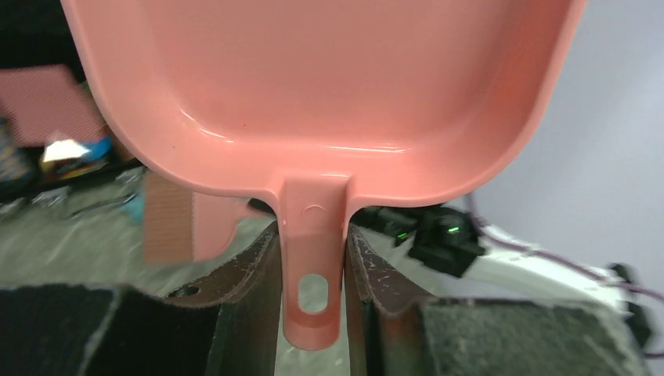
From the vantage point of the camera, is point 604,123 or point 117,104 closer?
point 117,104

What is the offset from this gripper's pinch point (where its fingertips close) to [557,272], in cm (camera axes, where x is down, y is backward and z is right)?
(8.4, -26.1, 28.4)

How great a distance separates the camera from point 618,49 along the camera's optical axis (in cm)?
64.5

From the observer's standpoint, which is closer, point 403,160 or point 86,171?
point 403,160

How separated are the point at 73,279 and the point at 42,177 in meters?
0.132

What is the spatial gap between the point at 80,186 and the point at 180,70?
420mm

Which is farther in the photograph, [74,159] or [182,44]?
[74,159]

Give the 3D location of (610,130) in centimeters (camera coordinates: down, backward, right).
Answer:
(-11.9, -66.6, 55.7)

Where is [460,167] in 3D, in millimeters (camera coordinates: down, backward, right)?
(-8, -118, 45)

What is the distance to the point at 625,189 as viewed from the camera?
0.661 metres

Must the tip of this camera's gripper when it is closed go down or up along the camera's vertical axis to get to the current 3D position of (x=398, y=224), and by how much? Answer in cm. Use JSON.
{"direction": "down", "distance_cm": 2.6}

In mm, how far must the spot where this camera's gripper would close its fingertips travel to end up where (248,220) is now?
508

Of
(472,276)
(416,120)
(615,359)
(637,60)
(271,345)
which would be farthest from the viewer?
(637,60)

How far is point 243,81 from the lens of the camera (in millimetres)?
128

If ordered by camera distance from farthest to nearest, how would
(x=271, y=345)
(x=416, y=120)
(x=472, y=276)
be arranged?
1. (x=472, y=276)
2. (x=416, y=120)
3. (x=271, y=345)

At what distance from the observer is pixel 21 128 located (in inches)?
16.72

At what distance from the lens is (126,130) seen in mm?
110

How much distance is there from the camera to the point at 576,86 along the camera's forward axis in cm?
69.5

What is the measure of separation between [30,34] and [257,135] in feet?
1.755

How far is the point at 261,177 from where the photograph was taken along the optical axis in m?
0.123

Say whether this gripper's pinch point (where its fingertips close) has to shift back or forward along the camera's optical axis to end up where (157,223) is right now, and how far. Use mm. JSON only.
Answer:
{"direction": "forward", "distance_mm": 263}

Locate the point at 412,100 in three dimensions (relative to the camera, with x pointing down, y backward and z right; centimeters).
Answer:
(-3.4, -12.7, 3.1)

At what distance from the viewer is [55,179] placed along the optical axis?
0.420 metres

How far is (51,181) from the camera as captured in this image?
415mm

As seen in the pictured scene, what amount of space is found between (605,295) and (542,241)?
0.397 metres

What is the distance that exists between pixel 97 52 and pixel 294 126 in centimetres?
6.8

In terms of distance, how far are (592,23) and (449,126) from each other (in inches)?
30.73
